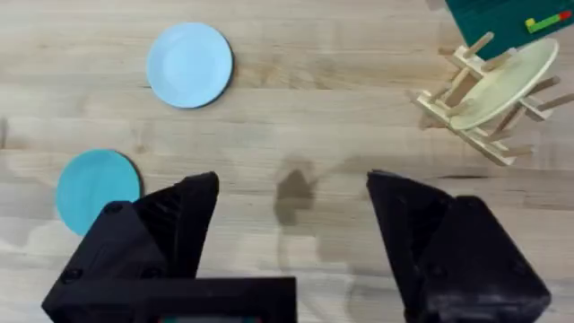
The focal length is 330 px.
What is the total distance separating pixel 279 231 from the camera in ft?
1.323

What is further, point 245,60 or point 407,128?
point 245,60

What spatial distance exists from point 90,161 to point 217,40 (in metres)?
0.230

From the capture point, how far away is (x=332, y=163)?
0.404m

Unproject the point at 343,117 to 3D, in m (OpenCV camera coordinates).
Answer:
(0.065, -0.049, 0.407)

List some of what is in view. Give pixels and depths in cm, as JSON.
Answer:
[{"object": "cream plate", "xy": [502, 81], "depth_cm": 32.4}, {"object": "dish rack", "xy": [474, 99], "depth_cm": 35.7}]

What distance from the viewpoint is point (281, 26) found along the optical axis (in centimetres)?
42.6

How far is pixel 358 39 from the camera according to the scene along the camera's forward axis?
414mm

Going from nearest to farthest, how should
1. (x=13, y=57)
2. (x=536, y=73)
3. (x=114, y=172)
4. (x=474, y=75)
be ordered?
1. (x=536, y=73)
2. (x=474, y=75)
3. (x=114, y=172)
4. (x=13, y=57)

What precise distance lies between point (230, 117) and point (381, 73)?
197mm

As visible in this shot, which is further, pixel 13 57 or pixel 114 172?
pixel 13 57

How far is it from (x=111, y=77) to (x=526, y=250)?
55.8cm

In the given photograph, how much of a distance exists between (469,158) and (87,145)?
48.7 centimetres

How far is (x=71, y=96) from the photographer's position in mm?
448

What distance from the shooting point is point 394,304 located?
15.03 inches

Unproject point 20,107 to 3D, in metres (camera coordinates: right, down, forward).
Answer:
(-0.376, -0.069, 0.455)

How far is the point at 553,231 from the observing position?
0.371 meters

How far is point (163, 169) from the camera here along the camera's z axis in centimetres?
42.6
